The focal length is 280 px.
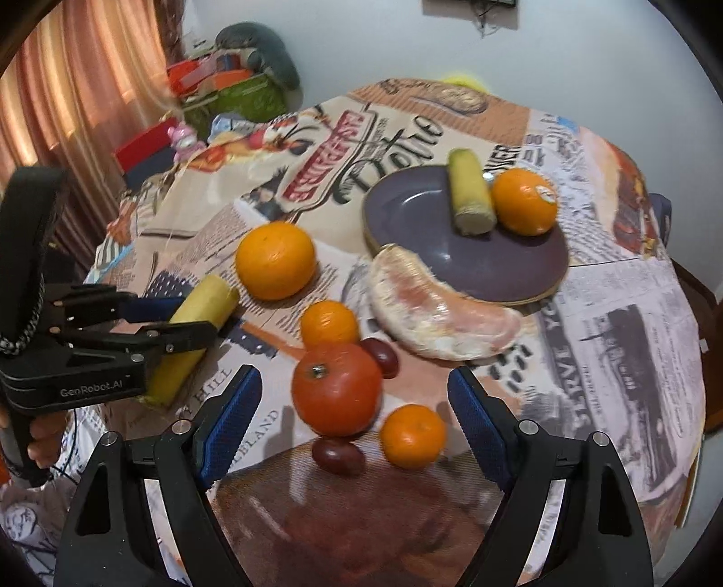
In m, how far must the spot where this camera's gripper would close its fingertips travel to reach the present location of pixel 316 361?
0.020

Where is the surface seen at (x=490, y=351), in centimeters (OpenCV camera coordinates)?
(8.1, 3.1, 14.9)

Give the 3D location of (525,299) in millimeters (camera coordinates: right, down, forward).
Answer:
(120, 0, 168)

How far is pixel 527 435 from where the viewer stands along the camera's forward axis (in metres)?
0.065

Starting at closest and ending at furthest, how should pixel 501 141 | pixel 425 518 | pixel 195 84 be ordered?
1. pixel 425 518
2. pixel 501 141
3. pixel 195 84

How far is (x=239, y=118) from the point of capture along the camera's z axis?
585 millimetres

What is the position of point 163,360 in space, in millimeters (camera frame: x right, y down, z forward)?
(-116, 37, 140)

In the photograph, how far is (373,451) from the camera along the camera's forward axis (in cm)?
13.6

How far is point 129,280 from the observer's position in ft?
0.914

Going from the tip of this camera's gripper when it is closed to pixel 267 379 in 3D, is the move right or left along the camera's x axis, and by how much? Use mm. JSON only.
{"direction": "left", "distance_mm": 55}

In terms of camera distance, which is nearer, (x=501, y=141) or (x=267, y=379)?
(x=267, y=379)

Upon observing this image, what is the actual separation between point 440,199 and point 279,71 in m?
1.464

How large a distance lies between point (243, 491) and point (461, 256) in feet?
0.740

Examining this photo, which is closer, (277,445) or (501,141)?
(277,445)

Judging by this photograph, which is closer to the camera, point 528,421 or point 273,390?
point 528,421

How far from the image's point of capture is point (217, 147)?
326 mm

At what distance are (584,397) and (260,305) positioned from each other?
0.828ft

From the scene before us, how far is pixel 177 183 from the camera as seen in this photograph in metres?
0.325

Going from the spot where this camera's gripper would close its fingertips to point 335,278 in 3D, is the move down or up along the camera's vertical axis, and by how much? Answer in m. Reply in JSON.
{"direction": "up", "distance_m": 0.052}

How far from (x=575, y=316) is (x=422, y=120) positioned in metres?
0.383

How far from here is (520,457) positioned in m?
0.061

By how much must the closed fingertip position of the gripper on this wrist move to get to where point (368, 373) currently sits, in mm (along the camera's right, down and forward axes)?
(6, -1, 3)

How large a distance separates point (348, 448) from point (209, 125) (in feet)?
5.291

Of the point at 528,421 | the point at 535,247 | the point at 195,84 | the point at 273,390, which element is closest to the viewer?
the point at 528,421

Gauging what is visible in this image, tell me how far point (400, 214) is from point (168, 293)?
8.92 inches

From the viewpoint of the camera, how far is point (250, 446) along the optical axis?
0.135m

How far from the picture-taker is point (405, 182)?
26.6 centimetres
